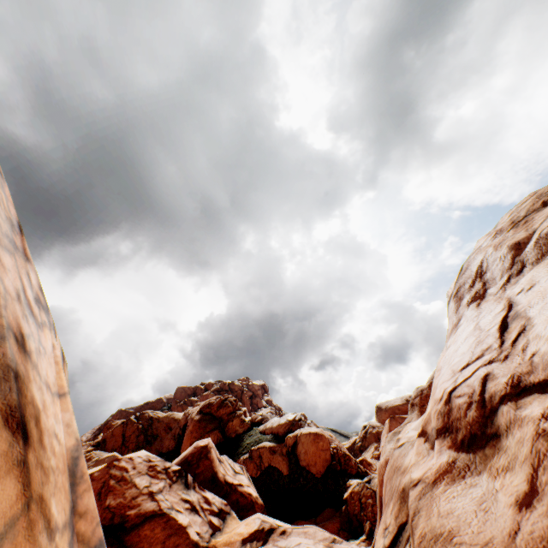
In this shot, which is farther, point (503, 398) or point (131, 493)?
point (131, 493)

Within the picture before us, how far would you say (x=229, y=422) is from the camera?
50.7m

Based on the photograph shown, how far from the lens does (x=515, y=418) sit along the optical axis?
5137 mm

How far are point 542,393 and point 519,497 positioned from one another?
5.92 feet

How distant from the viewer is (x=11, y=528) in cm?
246

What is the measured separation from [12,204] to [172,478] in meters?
15.8

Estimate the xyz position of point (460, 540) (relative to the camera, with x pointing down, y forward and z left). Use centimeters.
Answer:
(445, 457, -311)

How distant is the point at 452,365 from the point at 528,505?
4750 mm

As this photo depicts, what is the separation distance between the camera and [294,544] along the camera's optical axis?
30.1ft

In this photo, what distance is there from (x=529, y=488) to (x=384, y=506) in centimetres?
628

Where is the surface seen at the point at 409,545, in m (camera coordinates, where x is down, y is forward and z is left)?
(6.13, 6.20, -3.07)

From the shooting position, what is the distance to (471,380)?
22.3 ft

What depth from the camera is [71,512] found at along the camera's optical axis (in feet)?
12.5

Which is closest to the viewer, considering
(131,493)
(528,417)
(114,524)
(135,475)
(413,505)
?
(528,417)

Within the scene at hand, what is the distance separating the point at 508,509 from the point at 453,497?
134 centimetres

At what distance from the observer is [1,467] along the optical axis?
2.54 m

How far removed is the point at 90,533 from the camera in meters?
4.01

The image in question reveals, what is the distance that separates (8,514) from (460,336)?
11.8 meters

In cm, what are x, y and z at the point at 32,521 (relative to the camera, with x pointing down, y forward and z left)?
(243, 269, 237)

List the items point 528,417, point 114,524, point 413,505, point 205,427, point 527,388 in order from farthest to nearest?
1. point 205,427
2. point 114,524
3. point 413,505
4. point 527,388
5. point 528,417

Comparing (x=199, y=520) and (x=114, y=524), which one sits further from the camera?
(x=199, y=520)

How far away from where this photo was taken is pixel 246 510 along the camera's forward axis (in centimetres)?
1733

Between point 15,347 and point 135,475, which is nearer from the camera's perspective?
point 15,347
